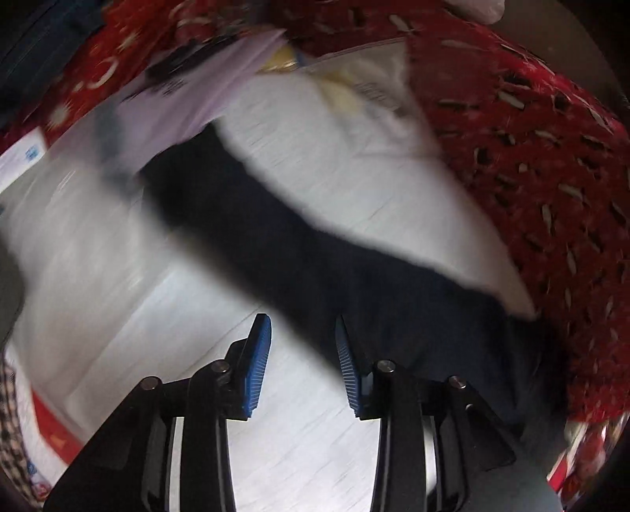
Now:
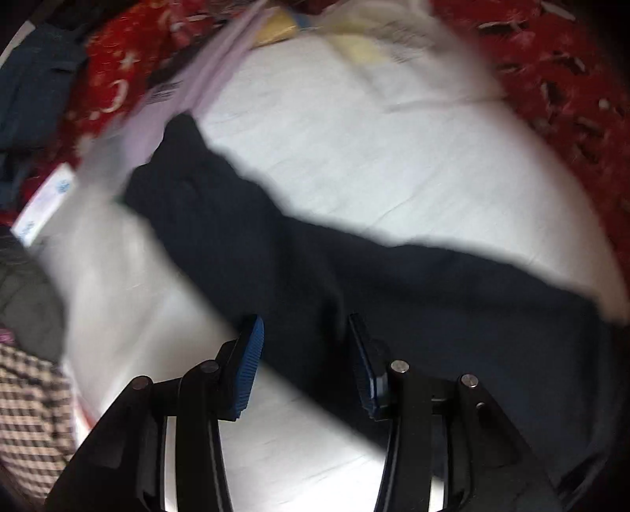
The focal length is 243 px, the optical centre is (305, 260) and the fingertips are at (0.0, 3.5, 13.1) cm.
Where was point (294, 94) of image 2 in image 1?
[288, 125]
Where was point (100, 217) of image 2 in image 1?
[83, 193]
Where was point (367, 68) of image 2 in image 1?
[347, 117]
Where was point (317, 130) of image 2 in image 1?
[305, 160]
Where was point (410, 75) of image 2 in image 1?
[377, 130]
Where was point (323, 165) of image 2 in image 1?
[309, 188]
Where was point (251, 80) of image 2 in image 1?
[252, 103]
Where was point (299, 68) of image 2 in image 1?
[293, 103]
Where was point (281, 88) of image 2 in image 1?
[278, 117]
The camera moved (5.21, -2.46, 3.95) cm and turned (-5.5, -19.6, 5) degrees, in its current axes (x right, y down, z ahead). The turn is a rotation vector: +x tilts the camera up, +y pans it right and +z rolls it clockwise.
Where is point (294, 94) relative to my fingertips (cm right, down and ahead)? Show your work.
Same point in image 1: (288, 125)
Lens distortion: noticeable, but triangulation still works here
With the camera's turn undone = (288, 125) rotated by (5.5, 19.6, -5) degrees = (360, 87)
Disparity in x = 360 − 294 = 66 px
Pixels from centre = 360 − 305 = 55 px
Depth = (focal length × move right − pixels from centre × move ahead) / disparity = (243 × 5.21 − 55 × 3.95) / 66 = (1266.03 − 217.25) / 66 = 1048.78 / 66 = 15.9 cm
Right of the camera ≈ -0.9 cm
Down from the camera ≈ -13.1 cm
From the fingertips = (right, down, depth) − fingertips = (-0.9, -13.1, 15.9) − (0.0, 3.5, 13.1) = (-0.9, -16.6, 2.8) cm
Would the fingertips close on that exact spot? no
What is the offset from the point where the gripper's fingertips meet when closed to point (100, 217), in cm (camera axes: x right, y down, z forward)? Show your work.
Same point in image 1: (83, 193)
Lens distortion: noticeable, but triangulation still works here
With the camera's turn undone = (83, 193) rotated by (5.5, 19.6, -5) degrees = (195, 197)
Disparity in x = 195 − 100 = 95 px
Pixels from centre = 195 − 305 = -110 px
Depth = (focal length × move right − pixels from centre × move ahead) / disparity = (243 × 5.21 − (-110) × 3.95) / 95 = (1266.03 − (-434.5)) / 95 = 1700.53 / 95 = 17.9 cm
Right of the camera ≈ -21.1 cm
Down from the camera ≈ -4.3 cm
From the fingertips = (right, down, depth) − fingertips = (-21.1, -4.3, 17.9) − (0.0, 3.5, 13.1) = (-21.1, -7.8, 4.8) cm
Would the fingertips close on that exact spot? no
